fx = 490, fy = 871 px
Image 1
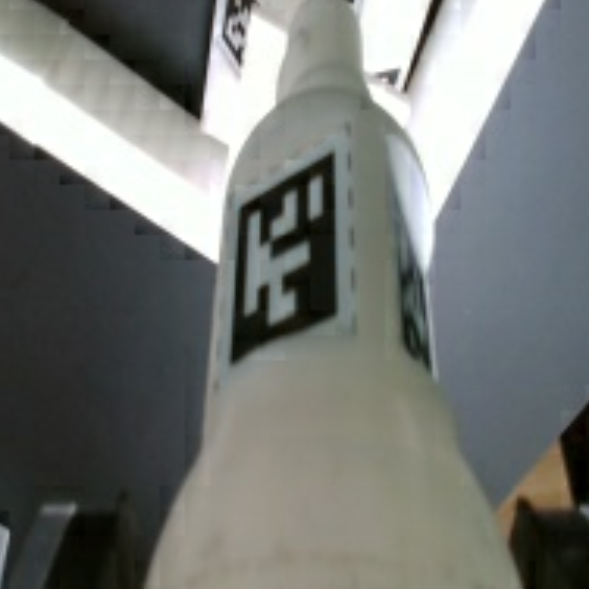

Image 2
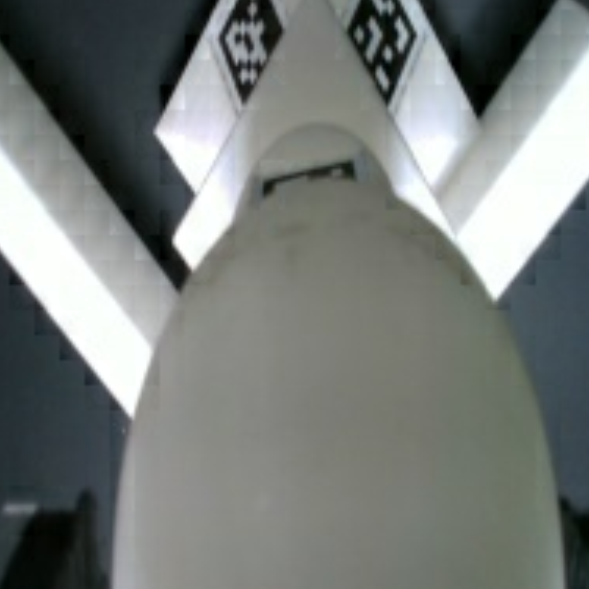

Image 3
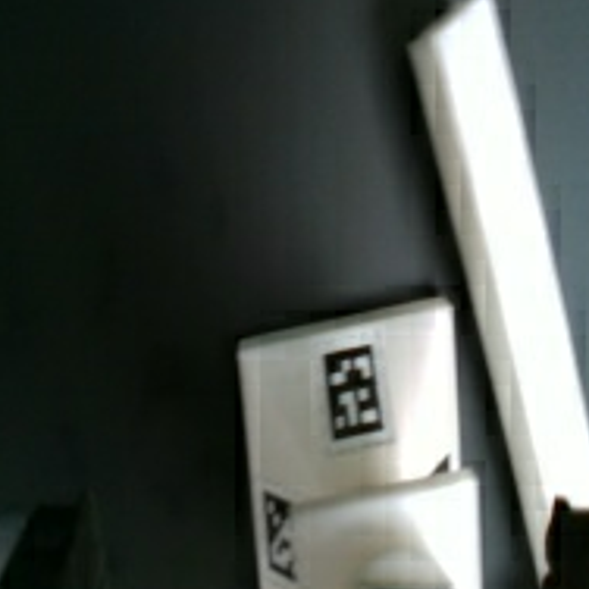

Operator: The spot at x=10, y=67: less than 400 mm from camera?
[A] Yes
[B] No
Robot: A
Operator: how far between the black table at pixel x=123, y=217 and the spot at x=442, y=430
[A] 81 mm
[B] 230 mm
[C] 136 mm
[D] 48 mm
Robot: C
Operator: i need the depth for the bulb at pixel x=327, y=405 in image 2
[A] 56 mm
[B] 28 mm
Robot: A
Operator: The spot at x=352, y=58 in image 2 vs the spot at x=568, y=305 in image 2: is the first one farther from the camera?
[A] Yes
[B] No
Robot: B
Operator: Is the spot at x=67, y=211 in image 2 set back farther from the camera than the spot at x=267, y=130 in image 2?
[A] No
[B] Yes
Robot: B
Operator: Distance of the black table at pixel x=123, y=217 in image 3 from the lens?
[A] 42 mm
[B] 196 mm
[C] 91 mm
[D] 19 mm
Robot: B
